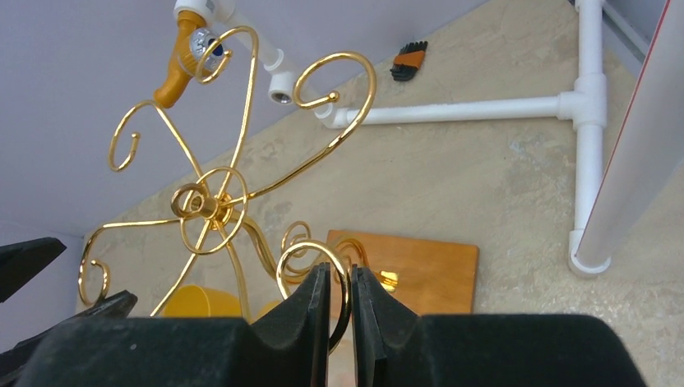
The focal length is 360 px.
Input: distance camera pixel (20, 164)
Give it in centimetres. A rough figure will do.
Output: 66 centimetres
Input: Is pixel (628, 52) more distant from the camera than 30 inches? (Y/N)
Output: N
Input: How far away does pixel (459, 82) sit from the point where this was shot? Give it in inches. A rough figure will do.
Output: 21 inches
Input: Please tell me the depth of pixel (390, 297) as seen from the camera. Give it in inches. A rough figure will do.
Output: 4 inches
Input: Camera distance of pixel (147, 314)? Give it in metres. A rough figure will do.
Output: 0.68 metres
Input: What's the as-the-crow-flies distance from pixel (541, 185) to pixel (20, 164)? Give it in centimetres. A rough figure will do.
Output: 87 centimetres
